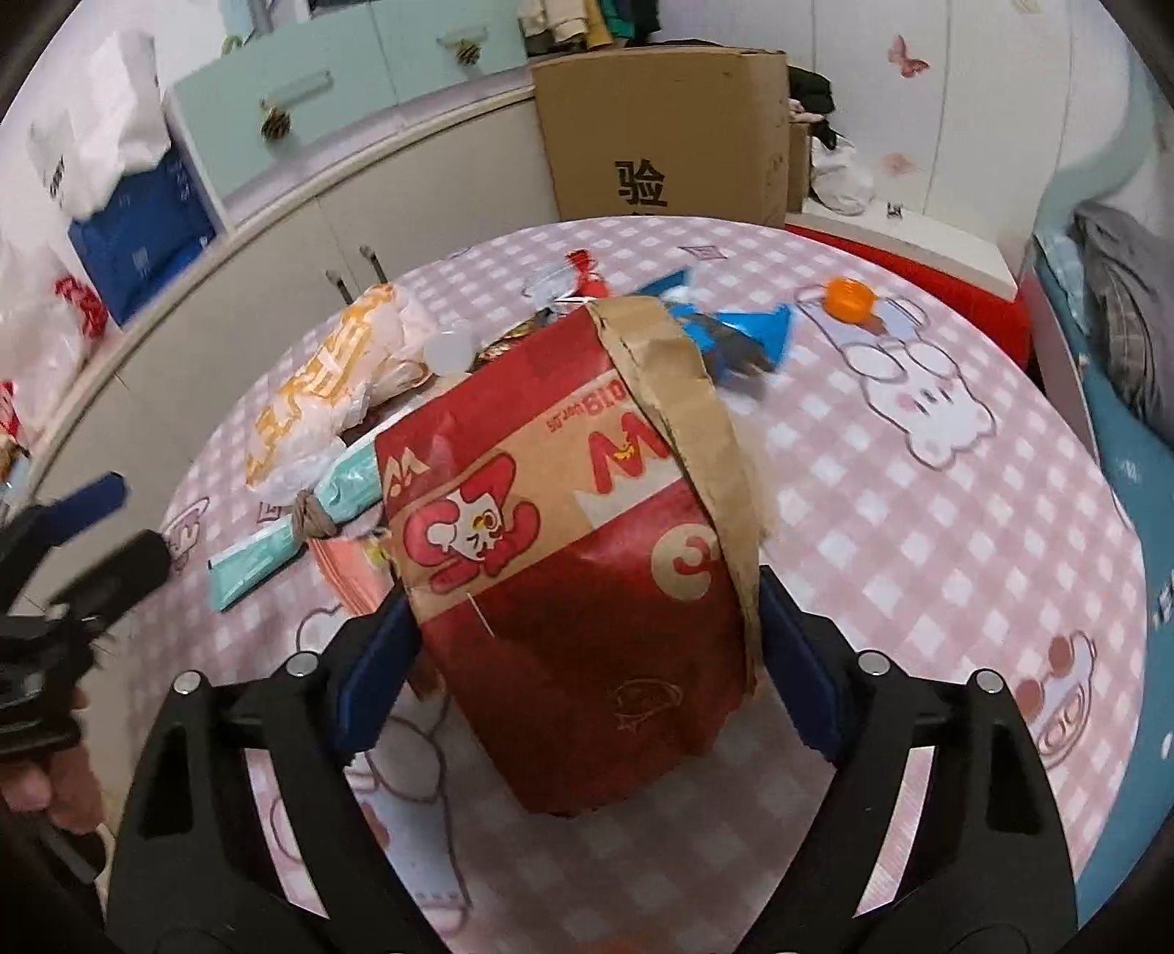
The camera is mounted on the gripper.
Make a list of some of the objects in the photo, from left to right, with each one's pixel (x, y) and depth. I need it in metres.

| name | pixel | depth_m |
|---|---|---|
| blue plastic wrapper | [351, 486] | 0.179 |
| white plastic bag | [373, 355] | 0.199 |
| orange and white plastic wrapper | [565, 576] | 0.088 |
| cardboard box | [685, 130] | 0.633 |
| blue plastic wrapper | [770, 332] | 0.159 |
| cardboard box | [800, 152] | 0.853 |
| white plastic bag | [839, 180] | 0.901 |
| orange bottle cap | [848, 301] | 0.210 |

